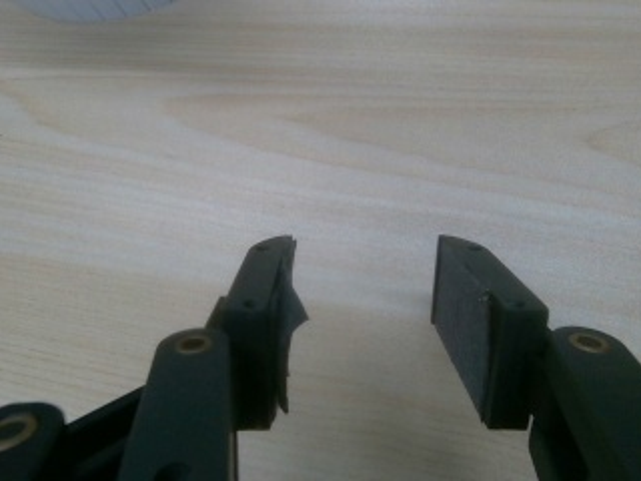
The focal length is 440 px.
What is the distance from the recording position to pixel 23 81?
0.18 metres

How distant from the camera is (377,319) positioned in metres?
0.14

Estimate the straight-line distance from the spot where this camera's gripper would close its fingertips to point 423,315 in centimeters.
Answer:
3.5

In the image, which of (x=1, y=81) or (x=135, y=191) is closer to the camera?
(x=135, y=191)

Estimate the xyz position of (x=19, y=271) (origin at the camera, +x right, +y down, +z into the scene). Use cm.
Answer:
(-11.1, 1.1, 16.0)

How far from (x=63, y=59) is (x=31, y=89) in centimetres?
1.8

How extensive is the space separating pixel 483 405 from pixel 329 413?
6.5 centimetres

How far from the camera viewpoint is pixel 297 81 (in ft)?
0.53

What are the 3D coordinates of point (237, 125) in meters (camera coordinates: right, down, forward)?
(-0.031, -0.043, 0.161)

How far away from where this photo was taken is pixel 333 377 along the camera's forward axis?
0.13m

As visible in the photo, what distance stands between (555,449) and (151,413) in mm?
58

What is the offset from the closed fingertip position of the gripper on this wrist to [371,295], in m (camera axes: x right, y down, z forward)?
(0.007, 0.011, 0.026)

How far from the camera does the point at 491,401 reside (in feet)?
0.25

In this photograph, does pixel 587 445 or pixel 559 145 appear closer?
pixel 587 445

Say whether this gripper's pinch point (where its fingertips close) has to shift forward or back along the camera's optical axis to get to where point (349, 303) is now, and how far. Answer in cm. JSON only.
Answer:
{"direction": "forward", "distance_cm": 2.6}

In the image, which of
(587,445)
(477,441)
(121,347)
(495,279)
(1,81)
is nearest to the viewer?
(587,445)

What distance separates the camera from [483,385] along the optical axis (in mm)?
76

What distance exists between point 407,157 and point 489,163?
2.7 cm

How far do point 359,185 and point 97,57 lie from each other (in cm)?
12.4

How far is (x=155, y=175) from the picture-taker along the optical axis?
6.36 inches

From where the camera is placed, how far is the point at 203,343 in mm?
67

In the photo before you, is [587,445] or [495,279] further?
[495,279]

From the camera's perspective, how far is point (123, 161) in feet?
0.54

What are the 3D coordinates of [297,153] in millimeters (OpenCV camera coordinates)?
(-8, -31, 155)

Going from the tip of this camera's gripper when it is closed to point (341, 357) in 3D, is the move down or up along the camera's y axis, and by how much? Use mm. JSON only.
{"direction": "down", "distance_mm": 30}

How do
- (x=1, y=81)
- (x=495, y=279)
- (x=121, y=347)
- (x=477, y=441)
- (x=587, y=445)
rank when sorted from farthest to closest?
(x=1, y=81), (x=121, y=347), (x=477, y=441), (x=495, y=279), (x=587, y=445)

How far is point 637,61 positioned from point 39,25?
23.7cm
